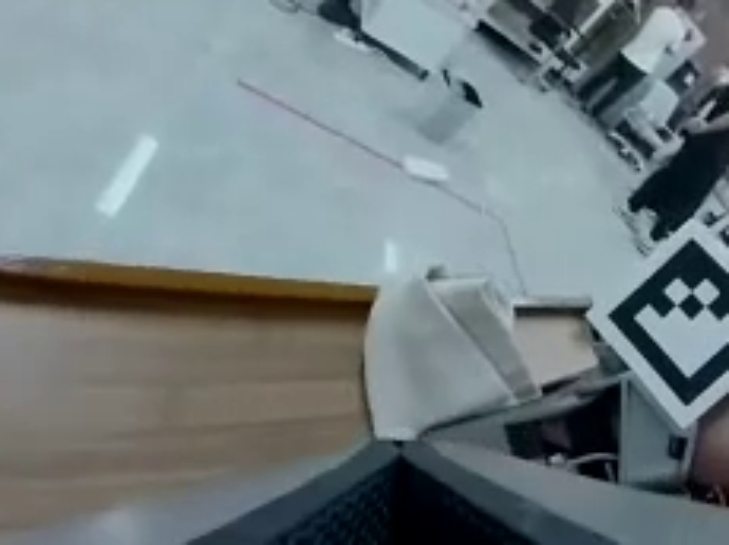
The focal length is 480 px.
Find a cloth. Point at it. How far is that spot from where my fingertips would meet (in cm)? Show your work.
Where the fingertips would meet: at (420, 431), depth ≈ 11.0 cm
Cloth: at (442, 356), depth ≈ 27.5 cm
Forward = object depth − fingertip depth = 27.5 − 11.0 = 16.5 cm
Right of the fingertips ≈ 2.4 cm
Down from the fingertips ≈ 3.3 cm
Straight-line distance = √(forward² + right² + down²) = √(16.5² + 2.4² + 3.3²) = 17.0 cm
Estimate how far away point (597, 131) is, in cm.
474.1
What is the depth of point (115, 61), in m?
1.312
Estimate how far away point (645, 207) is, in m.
3.567
